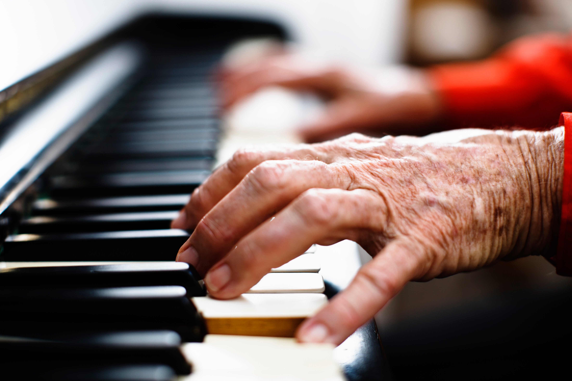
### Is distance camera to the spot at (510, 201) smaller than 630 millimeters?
yes

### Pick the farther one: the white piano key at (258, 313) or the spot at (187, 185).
the spot at (187, 185)

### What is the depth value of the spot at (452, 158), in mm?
289 millimeters

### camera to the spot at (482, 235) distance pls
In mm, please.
272 millimeters

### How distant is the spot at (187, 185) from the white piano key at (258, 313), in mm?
131 millimeters

